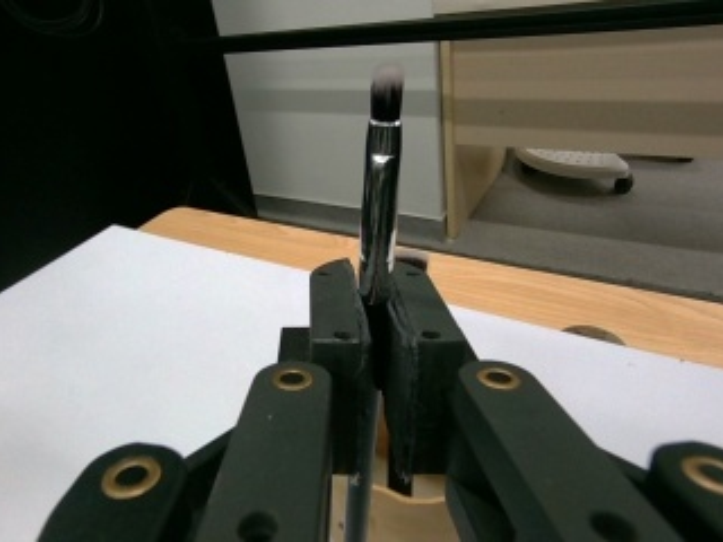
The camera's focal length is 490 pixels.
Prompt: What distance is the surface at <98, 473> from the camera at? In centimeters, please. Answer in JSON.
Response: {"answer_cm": 5.3}

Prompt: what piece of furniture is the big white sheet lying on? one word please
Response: table

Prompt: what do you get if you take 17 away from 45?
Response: 45 minus 17 is 28.

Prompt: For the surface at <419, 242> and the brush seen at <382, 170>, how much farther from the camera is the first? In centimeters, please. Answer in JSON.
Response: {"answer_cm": 154.4}

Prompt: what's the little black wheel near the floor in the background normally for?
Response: rolling things around

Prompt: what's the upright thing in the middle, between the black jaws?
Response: a makeup brush

